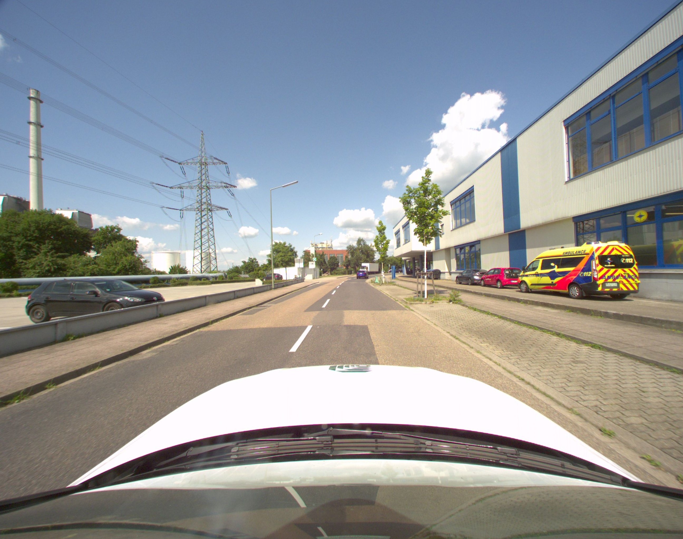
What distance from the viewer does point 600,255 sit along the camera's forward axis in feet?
34.5

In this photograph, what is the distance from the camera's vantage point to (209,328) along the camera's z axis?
7.00 meters

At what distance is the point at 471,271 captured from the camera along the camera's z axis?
22.2 meters

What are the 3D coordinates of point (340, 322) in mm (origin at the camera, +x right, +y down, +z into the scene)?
(-157, 1485, 7122)

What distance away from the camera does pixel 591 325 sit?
5.61 m

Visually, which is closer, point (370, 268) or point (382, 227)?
point (382, 227)

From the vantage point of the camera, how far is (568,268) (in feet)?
38.0

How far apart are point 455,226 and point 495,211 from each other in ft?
33.5

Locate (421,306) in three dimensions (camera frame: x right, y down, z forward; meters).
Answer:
(3.03, 1.53, 10.36)

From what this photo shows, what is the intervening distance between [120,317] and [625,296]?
61.1ft

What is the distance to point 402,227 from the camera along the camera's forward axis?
152 feet

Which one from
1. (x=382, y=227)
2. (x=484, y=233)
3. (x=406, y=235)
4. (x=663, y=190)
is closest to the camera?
(x=663, y=190)

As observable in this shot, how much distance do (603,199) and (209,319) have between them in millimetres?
17607

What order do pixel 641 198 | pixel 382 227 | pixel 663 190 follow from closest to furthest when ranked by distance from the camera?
pixel 663 190 → pixel 641 198 → pixel 382 227

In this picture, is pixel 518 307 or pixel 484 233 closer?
pixel 518 307

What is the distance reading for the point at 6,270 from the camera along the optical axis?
60279 millimetres

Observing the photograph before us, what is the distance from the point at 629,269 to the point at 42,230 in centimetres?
8358

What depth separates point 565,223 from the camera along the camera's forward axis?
47.9 ft

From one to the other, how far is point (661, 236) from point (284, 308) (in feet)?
50.2

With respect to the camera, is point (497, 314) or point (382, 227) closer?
point (497, 314)

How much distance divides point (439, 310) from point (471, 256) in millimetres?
20265

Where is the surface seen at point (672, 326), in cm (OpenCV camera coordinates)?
(646, 114, 507)

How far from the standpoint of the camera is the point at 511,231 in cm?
1913
